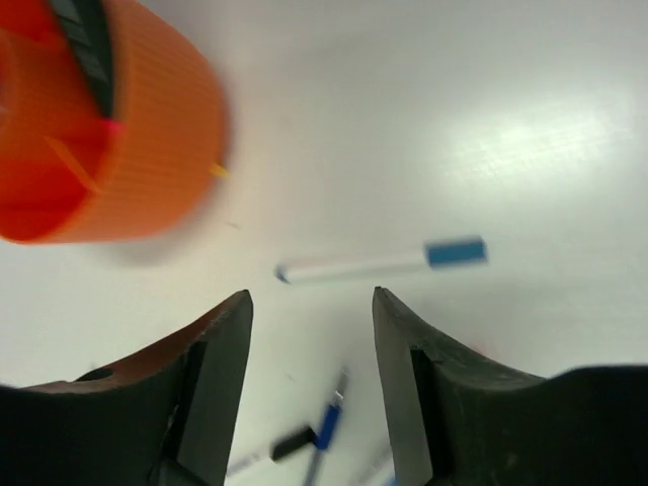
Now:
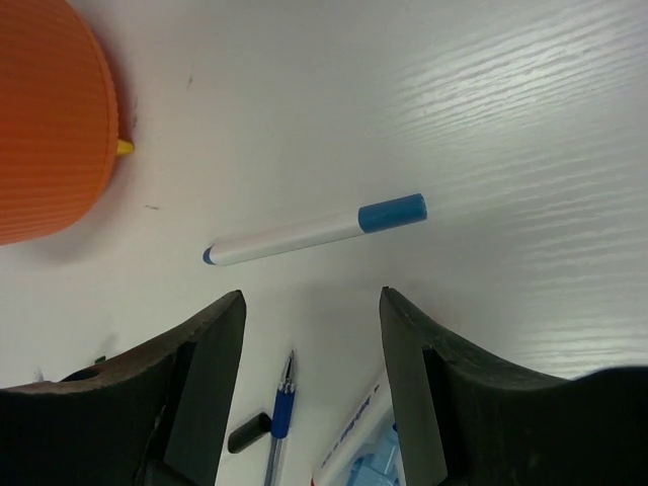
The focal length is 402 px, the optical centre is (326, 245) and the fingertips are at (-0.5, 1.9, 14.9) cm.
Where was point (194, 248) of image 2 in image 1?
[268, 266]
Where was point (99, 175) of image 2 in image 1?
[191, 191]
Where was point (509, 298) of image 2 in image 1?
[554, 341]
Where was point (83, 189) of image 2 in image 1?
[174, 202]
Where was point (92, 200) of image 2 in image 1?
[180, 212]
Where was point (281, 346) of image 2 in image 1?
[336, 364]
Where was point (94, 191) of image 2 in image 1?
[183, 205]
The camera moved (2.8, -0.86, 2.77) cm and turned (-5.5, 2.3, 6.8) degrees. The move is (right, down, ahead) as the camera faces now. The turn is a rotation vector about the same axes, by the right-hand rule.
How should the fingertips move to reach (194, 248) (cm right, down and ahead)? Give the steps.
In image 1: (268, 266)
Lens distortion: small
With the camera's turn undone = (268, 266) rotated by (5.5, -2.3, -6.8) degrees = (252, 235)
Shift in x = 252 - 194 = 58 px
Pixels from centre = 252 - 326 = -74 px
Depth = (focal length · move right - pixels from centre · move ahead) / shift = (402 · 2.8 - (-74) · 2.77) / 58 = (1125.6 - (-204.98)) / 58 = 1330.58 / 58 = 22.9 cm
Right of the camera = (x - centre x) · depth / focal length = (194 - 326) · 22.9 / 402 = -7.5 cm
Down from the camera = (y - centre y) · depth / focal length = (248 - 245) · 22.9 / 402 = 0.2 cm
From the fingertips = (right, down, depth) - fingertips = (-7.5, 0.2, 22.9) - (-0.5, 1.9, 14.9) = (-7.0, -1.7, 8.0) cm
Between the fingers? no
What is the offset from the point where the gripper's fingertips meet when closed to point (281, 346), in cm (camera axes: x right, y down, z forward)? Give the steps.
In image 1: (336, 364)
Lens distortion: small
With the camera's turn undone = (336, 364) rotated by (5.5, -2.3, -6.8) degrees = (331, 322)
Shift in x = 331 - 281 = 50 px
Pixels from centre = 331 - 326 = 5 px
Depth = (focal length · move right - pixels from centre · move ahead) / shift = (402 · 2.8 - 5 · 2.77) / 50 = (1125.6 - 13.85) / 50 = 1111.75 / 50 = 22.2 cm
Right of the camera = (x - centre x) · depth / focal length = (281 - 326) · 22.2 / 402 = -2.5 cm
Down from the camera = (y - centre y) · depth / focal length = (346 - 245) · 22.2 / 402 = 5.6 cm
From the fingertips = (right, down, depth) - fingertips = (-2.5, 5.6, 22.2) - (-0.5, 1.9, 14.9) = (-2.0, 3.7, 7.3) cm
Between the fingers? no
